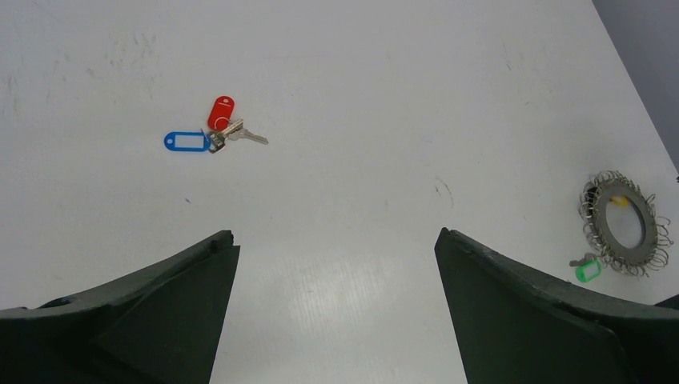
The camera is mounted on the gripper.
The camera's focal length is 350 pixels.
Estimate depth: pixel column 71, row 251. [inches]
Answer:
Somewhere near 12.7 inches.
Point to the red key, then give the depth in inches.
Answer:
column 222, row 114, 15.8 inches
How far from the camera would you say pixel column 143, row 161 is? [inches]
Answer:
14.4 inches from the camera.
